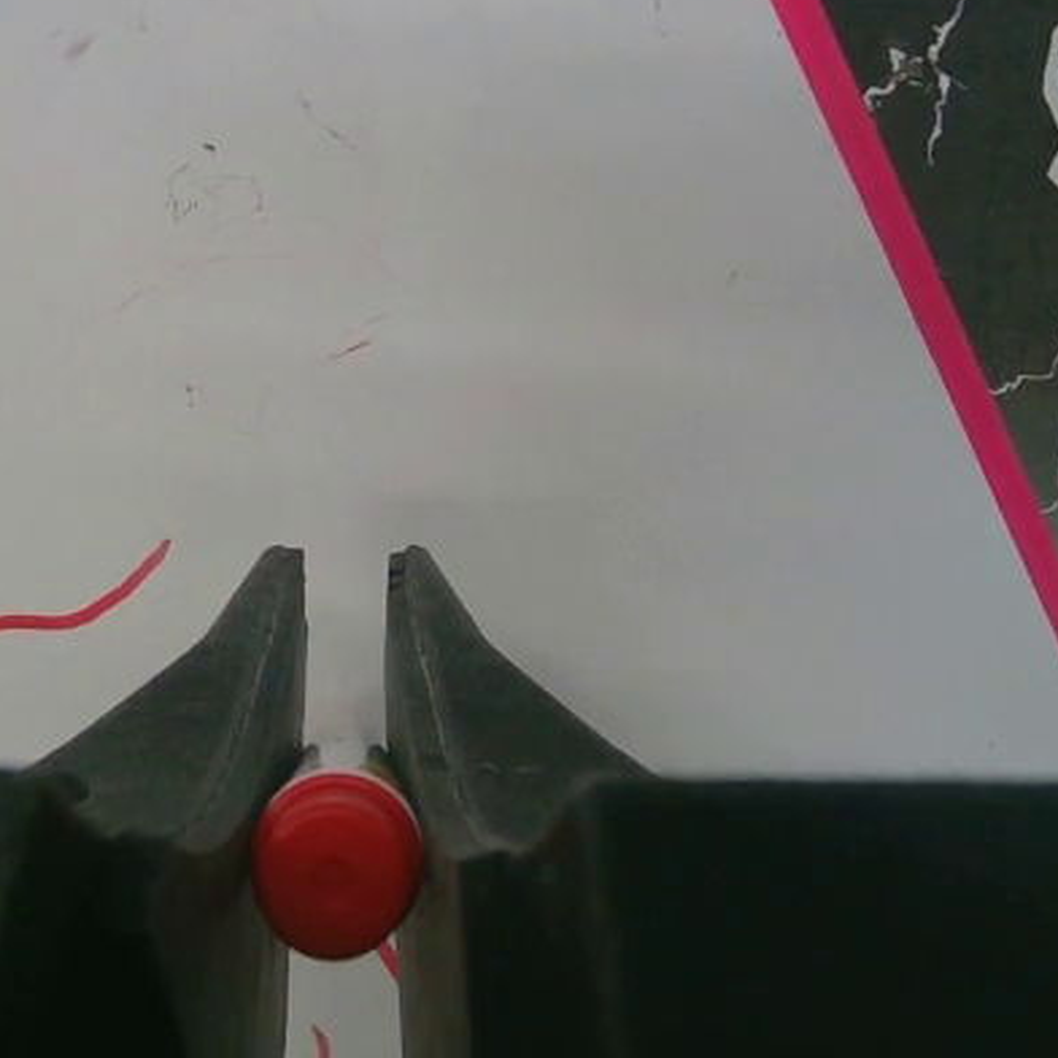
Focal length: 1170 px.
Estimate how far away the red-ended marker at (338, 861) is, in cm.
8.4
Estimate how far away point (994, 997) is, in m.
0.030
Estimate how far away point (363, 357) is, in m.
0.169
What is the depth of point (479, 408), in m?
0.173
